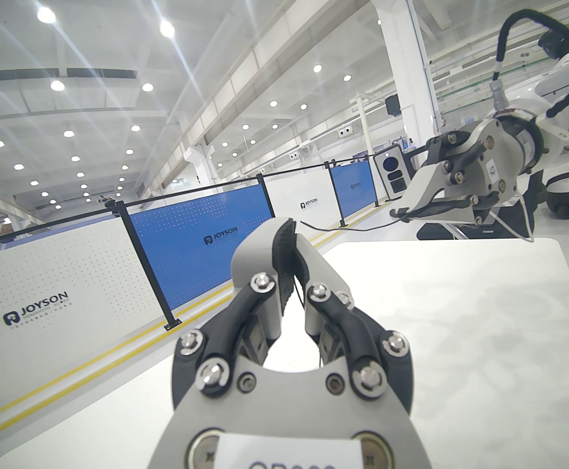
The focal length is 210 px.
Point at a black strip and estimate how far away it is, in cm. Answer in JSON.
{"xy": [121, 205], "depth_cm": 161.9}
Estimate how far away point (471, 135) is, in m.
0.200
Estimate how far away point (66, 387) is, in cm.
136.2
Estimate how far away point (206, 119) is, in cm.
552.0
